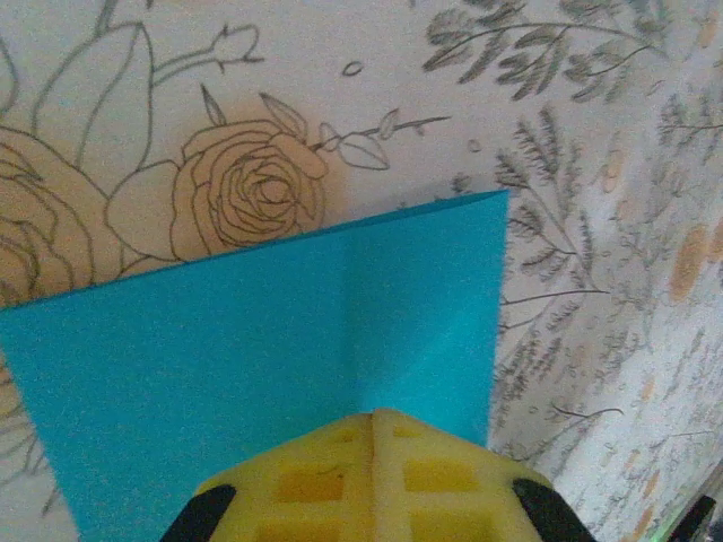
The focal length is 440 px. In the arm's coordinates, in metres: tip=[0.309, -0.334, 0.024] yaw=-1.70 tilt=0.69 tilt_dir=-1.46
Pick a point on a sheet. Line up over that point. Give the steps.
Sheet: pixel (249, 339)
Going straight down, the gripper lands at: (354, 417)
Offset right in the image: about -0.023 m
Offset up in the image: about 0.028 m
Image right, in the arm's axes = (cos(yaw), sin(yaw)) = (cos(-1.70), sin(-1.70)) = (-0.129, -0.992)
Image up, in the arm's axes = (-sin(yaw), cos(yaw)) = (0.992, -0.129)
Move = offset right * image right + offset up * image up = -0.023 * (-0.129, -0.992) + 0.028 * (0.992, -0.129) = (0.031, 0.019) m
New position = tip + move = (0.309, -0.334) + (0.031, 0.019) = (0.340, -0.315) m
Distance to move = sqrt(0.031^2 + 0.019^2) = 0.036 m
Lined up before the move (within 0.02 m)? 0.036 >= 0.02, so no
